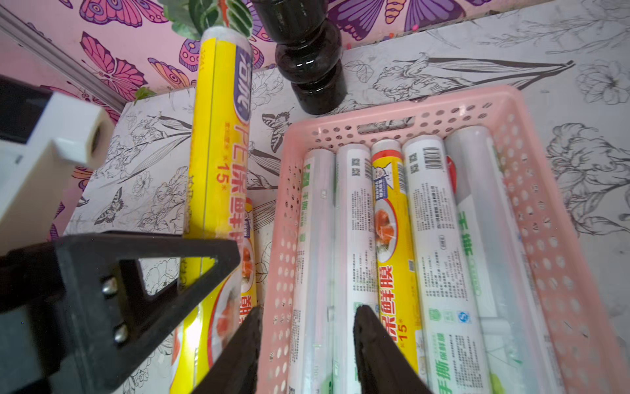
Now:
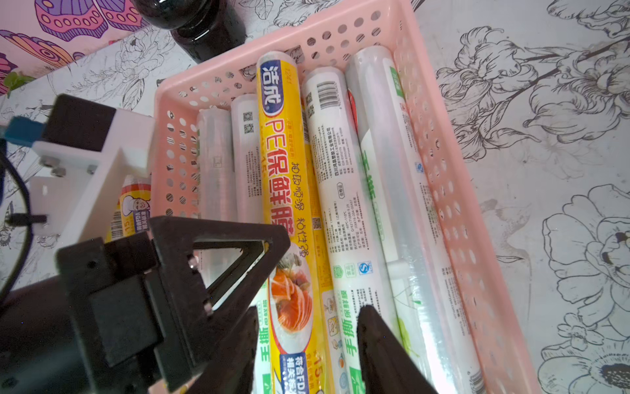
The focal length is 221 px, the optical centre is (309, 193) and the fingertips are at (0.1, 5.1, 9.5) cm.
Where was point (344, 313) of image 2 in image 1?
[439, 355]
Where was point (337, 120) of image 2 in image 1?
[440, 180]
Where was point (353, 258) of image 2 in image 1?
[452, 305]
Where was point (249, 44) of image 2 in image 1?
[372, 108]
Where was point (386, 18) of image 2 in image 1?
[496, 108]
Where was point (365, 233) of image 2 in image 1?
[464, 285]
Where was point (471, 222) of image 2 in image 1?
[587, 298]
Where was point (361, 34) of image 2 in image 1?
[468, 115]
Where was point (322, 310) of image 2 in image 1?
[414, 347]
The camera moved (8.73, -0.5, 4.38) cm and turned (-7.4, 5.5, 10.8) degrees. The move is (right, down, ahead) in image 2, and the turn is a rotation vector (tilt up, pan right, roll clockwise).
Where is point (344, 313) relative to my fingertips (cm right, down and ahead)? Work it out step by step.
Same point in image 1: (439, 355)
Lens distortion: small
Corrected for the turn = (439, 355) rotated by (7.4, -5.5, -10.8) degrees = (426, 287)
Shift in x = 426 − 344 = 82 px
Pixels from centre = 426 − 309 = 117 px
Depth = (focal length × move right − pixels from centre × move ahead) / shift = (221 × 8.73 − 117 × 4.38) / 82 = (1929.33 − 512.46) / 82 = 1416.87 / 82 = 17.3 cm
Right of the camera ≈ 2.7 cm
Down from the camera ≈ 8.8 cm
Offset = (right, down, depth) − fingertips = (2.7, 8.8, 17.3) − (0.1, 5.1, 9.5) = (2.6, 3.7, 7.8) cm
Would closing now pinch that exact spot? no
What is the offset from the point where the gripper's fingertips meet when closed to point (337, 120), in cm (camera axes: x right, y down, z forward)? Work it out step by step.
Same point in image 1: (440, 180)
Lens distortion: small
Corrected for the turn = (440, 180) rotated by (7.4, -5.5, -10.8) degrees = (408, 131)
Shift in x = 408 − 337 = 71 px
Pixels from centre = 408 − 309 = 99 px
Depth = (focal length × move right − pixels from centre × move ahead) / shift = (221 × 8.73 − 99 × 4.38) / 71 = (1929.33 − 433.62) / 71 = 1495.71 / 71 = 21.1 cm
Right of the camera ≈ 2.7 cm
Down from the camera ≈ -6.5 cm
Offset = (right, down, depth) − fingertips = (2.7, -6.5, 21.1) − (0.1, 5.1, 9.5) = (2.6, -11.6, 11.6) cm
Would closing now pinch that exact spot? no
